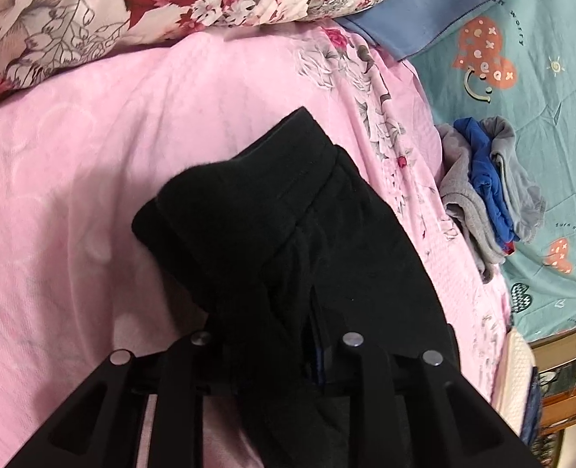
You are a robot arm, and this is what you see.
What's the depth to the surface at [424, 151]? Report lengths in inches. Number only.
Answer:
13.9
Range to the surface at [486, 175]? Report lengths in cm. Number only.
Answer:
28.6
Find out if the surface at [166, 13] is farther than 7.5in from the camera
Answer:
No.
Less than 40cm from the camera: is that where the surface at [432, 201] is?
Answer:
Yes.
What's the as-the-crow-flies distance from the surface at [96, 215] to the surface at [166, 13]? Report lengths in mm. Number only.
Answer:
117
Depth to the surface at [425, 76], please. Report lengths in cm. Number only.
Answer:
43.4
